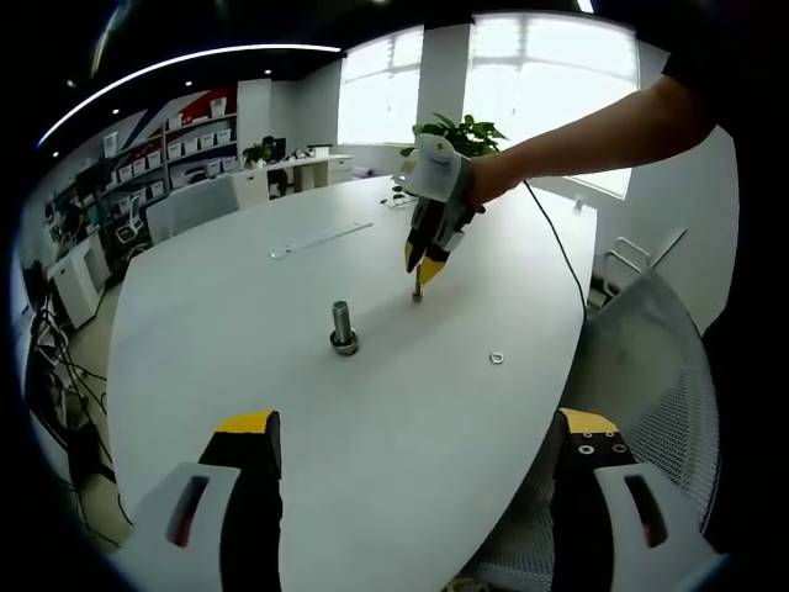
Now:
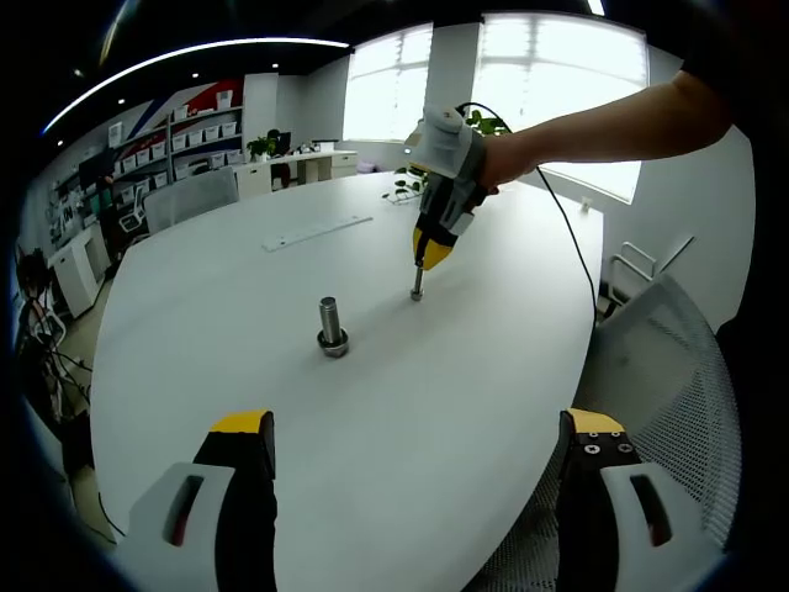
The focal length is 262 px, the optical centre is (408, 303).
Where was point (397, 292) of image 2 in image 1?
[400, 293]
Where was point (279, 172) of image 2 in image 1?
[275, 177]
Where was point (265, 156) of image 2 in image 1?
[261, 162]
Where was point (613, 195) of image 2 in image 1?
[606, 191]
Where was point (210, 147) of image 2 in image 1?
[205, 155]
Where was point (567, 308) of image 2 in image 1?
[557, 309]
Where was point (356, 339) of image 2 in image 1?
[365, 338]
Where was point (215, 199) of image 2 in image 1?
[213, 207]
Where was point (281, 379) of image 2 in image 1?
[299, 375]
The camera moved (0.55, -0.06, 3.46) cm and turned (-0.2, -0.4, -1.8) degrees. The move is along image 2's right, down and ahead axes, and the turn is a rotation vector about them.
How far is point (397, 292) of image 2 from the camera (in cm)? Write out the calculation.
Same point in image 1: (400, 293)
Lens distortion: small
With the camera's turn undone = (400, 293) rotated by (0.2, 0.4, 1.8) degrees = (402, 292)
Parallax in x = 402 - 397 = 5 px, too small to triangulate
Depth ≈ 38.8 cm
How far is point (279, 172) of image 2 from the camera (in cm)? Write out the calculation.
Same point in image 1: (275, 177)
Lens distortion: too large to triangulate
Depth ≈ 253.7 cm
